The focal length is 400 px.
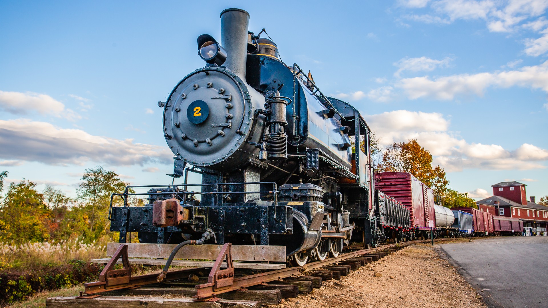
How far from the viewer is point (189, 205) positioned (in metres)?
5.25

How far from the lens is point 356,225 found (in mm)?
11242

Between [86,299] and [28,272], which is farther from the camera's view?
[28,272]

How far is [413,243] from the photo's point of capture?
20.2m

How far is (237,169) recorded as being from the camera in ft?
20.4

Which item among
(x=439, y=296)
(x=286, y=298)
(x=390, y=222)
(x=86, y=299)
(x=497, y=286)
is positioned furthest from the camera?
(x=390, y=222)

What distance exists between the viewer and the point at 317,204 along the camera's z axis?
18.8 feet

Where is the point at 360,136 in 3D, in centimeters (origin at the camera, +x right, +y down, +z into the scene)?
(230, -46, 1056)

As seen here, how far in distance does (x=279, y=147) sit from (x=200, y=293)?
264 cm

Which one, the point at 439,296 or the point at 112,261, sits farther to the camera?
the point at 439,296

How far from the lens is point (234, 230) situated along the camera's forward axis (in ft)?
16.8

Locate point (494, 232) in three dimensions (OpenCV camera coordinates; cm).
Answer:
(2689, 958, 4844)

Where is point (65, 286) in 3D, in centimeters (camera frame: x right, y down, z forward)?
(-403, 257, 769)

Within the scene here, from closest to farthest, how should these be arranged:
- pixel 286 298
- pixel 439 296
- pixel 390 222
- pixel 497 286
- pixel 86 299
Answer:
pixel 86 299, pixel 286 298, pixel 439 296, pixel 497 286, pixel 390 222

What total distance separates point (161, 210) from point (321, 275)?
3070 mm

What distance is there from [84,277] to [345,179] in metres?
6.27

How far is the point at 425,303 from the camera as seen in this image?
5.25 meters

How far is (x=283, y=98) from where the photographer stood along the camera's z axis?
19.9ft

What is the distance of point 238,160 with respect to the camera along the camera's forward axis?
19.9ft

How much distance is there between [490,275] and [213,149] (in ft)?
20.9

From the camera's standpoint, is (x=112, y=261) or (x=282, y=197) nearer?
(x=112, y=261)

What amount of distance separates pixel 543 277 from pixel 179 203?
24.3 ft

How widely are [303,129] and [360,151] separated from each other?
3.81 m
